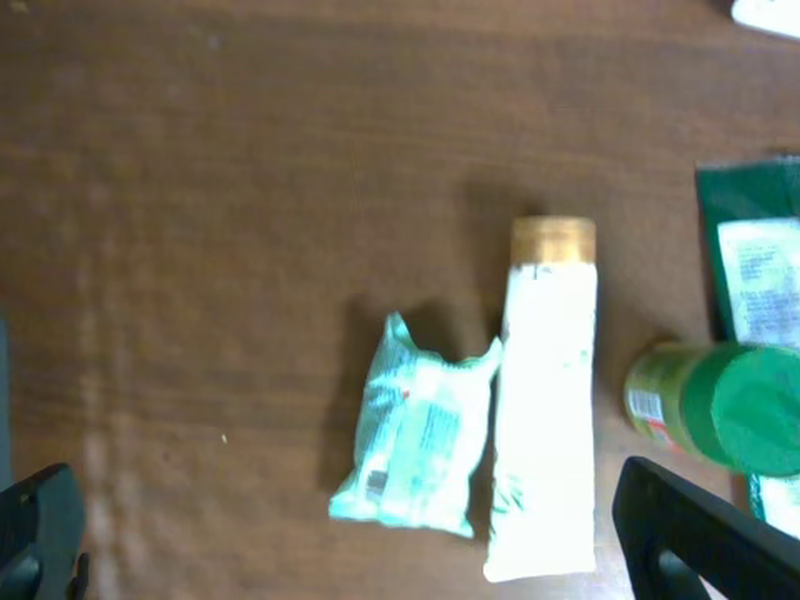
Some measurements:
Prompt: Ignoring left-right and up-down, how far ahead of the fingers along the tool axis is the packet @ <422, 424> (cm)? Number only.
Response: 17.8

Prompt: Where is the packet @ <422, 424> left-right relative to the gripper fingers, and how far (cm)?
Response: right by 4.1

